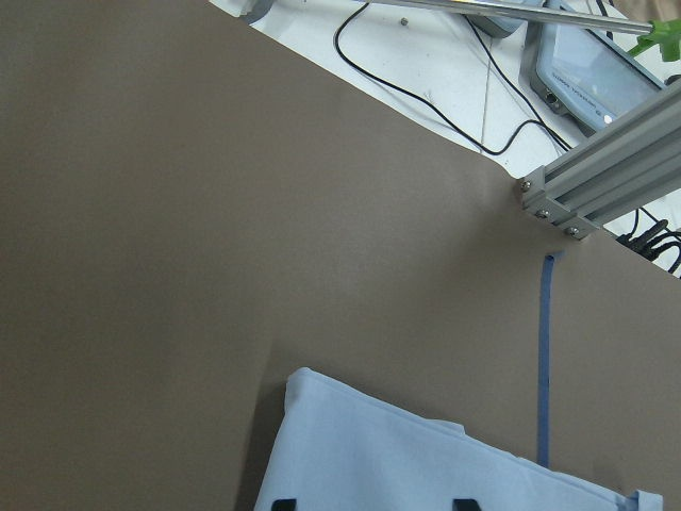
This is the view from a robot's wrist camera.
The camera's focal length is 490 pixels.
**Question:** Tell me if the surface at <81, 224> is nearer to the camera than 40 cm.
**Answer:** yes

**Question:** From the camera, how far is the surface at <359, 446>? No need to be exact.
**Answer:** approximately 26 cm

**Question:** camera to the surface at <12, 197> distance pls
No need to be exact.
**Answer:** approximately 23 cm

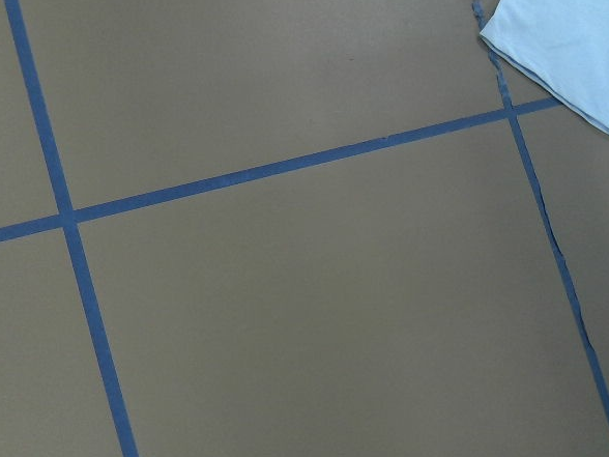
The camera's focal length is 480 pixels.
**Question:** Tell me if the surface at <175, 318> is nearer to the camera than 70 cm.
**Answer:** yes

**Question:** From the camera, how far is the surface at <151, 76>? No need to be exact.
**Answer:** approximately 39 cm

**Question:** camera to the surface at <596, 170> distance pls
No need to be exact.
**Answer:** approximately 48 cm

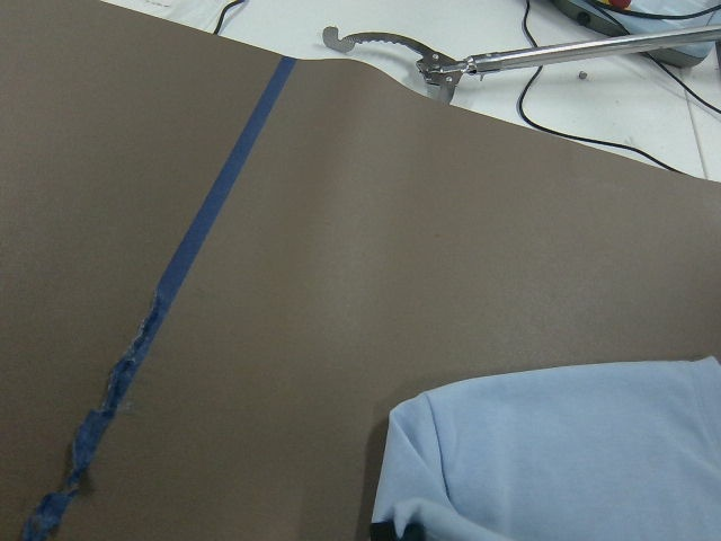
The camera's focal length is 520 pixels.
**Question:** Tell me if the surface at <558, 284> is nearer to the camera than 12 cm.
**Answer:** no

**Question:** From the camera, how far is the surface at <526, 180>? No need to be exact.
**Answer:** approximately 33 cm

**Question:** camera to the surface at <168, 386> distance pls
No need to be exact.
**Answer:** approximately 22 cm

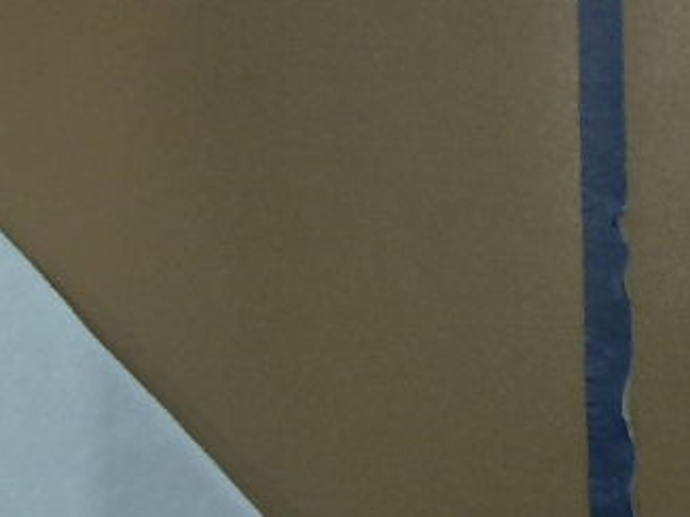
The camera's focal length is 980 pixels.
**Question:** Tell me if the surface at <439, 314> is nearer to the camera than 40 cm.
**Answer:** yes

**Question:** From the camera, how far is the surface at <367, 236>? No need to be exact.
**Answer:** approximately 22 cm

**Question:** camera to the surface at <631, 293> distance pls
No need to be exact.
**Answer:** approximately 21 cm

